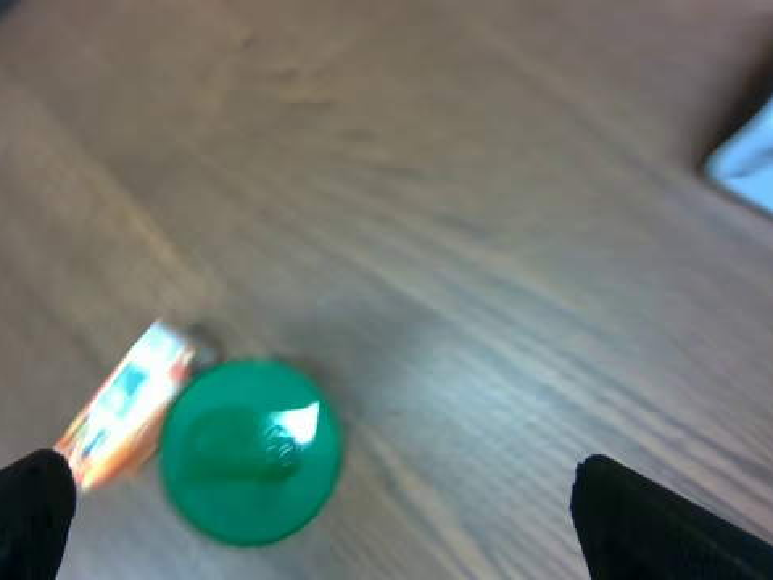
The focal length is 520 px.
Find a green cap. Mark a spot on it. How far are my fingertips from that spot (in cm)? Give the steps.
Where the fingertips would meet: at (324, 479), depth ~ 9.5 cm
Green cap: at (250, 461), depth ~ 18.3 cm
Forward = object depth - fingertip depth = 18.3 - 9.5 = 8.8 cm
Right of the fingertips ~ -2.6 cm
Down from the fingertips ~ 2.6 cm
Total distance = sqrt(forward**2 + right**2 + down**2) = sqrt(8.8**2 + (-2.6)**2 + 2.6**2) = 9.5 cm
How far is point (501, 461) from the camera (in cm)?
25.4
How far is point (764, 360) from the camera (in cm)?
25.6
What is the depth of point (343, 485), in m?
0.257
